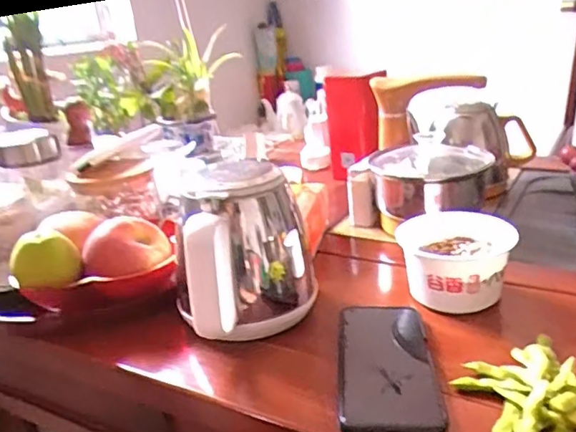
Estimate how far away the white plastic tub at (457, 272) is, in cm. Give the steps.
Edge pixels: (395, 240), (519, 240)
True size ≈ 12.9 cm
Size in pixels = 519 − 395 = 124 px
Focal length ≈ 530 px
Depth = focal length × true size ÷ size in pixels = 530 × 12.9 ÷ 124 = 55.1 cm
